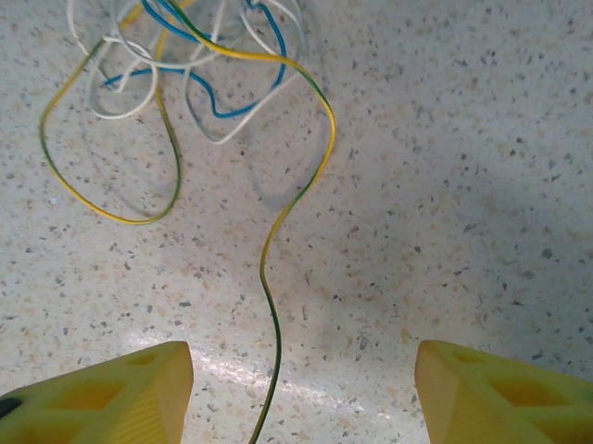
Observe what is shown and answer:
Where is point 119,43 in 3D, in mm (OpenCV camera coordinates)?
(-86, -88, 174)

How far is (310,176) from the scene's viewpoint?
15.3cm

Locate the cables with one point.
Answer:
(177, 67)

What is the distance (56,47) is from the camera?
18.1 centimetres

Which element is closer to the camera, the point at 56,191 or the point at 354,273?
the point at 354,273

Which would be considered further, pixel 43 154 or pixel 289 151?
pixel 43 154

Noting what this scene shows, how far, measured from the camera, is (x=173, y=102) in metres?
0.17

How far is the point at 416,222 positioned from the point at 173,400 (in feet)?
0.35

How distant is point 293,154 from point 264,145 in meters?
0.01

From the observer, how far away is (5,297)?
0.18 meters

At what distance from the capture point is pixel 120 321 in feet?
0.55

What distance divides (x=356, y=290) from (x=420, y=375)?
0.06 meters

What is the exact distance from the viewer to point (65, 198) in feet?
0.58

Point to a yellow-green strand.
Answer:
(262, 276)

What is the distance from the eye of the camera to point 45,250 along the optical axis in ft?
0.58

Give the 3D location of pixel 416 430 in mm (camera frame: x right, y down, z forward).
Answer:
(46, 80, 140)

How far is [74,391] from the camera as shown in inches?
2.77

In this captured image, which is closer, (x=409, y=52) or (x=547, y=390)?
(x=547, y=390)

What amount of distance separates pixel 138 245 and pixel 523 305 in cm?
16.3
